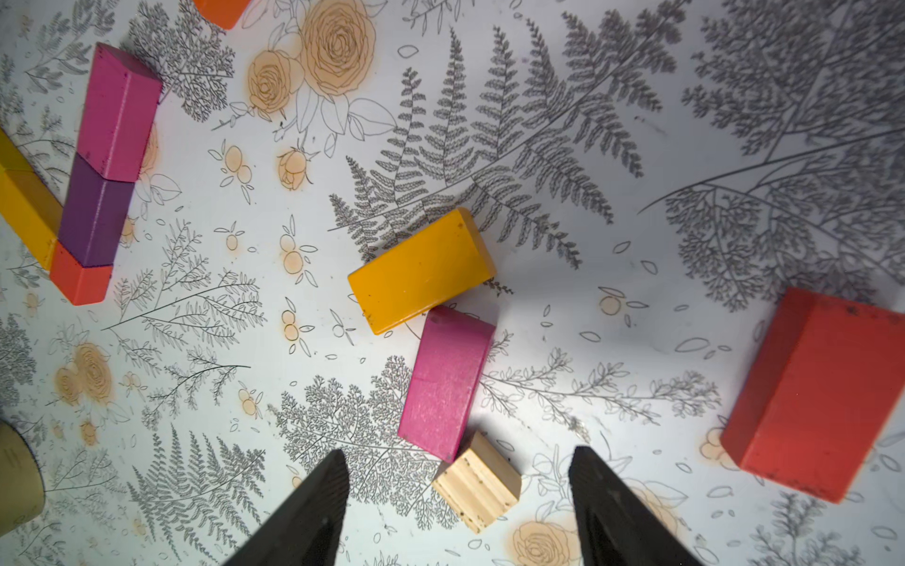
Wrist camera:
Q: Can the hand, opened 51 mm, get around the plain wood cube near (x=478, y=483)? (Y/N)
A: Y.
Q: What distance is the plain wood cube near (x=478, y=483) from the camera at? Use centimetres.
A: 14.0 cm.
